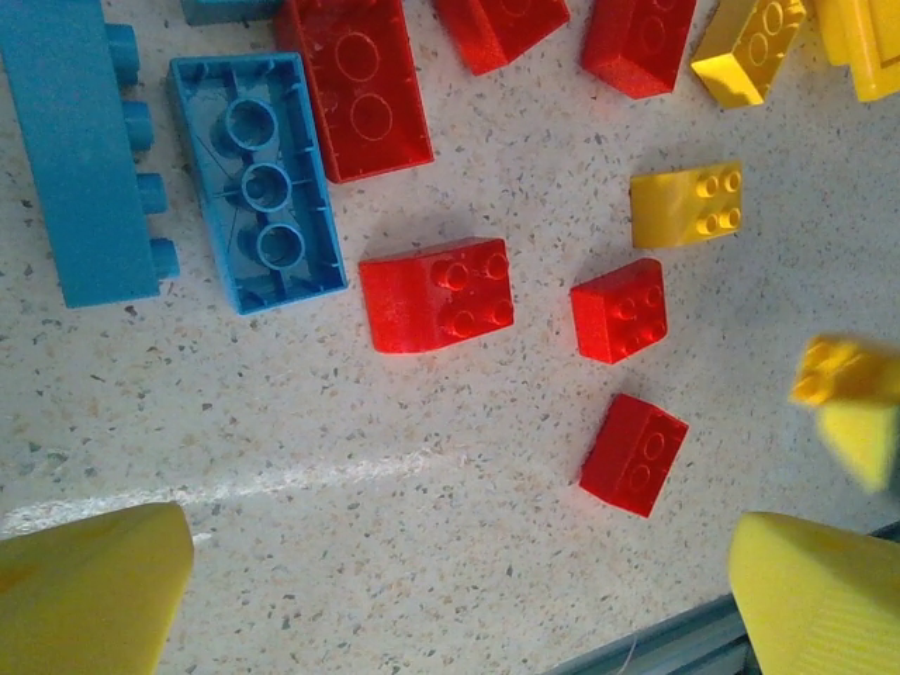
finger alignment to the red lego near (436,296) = 0.7 cm left, 0.3 cm up
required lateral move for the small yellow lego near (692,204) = Right
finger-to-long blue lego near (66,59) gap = 12.3 cm
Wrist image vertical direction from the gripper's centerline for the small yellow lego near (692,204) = Up
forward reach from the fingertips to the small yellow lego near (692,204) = 16.9 cm
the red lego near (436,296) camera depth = 17.9 cm
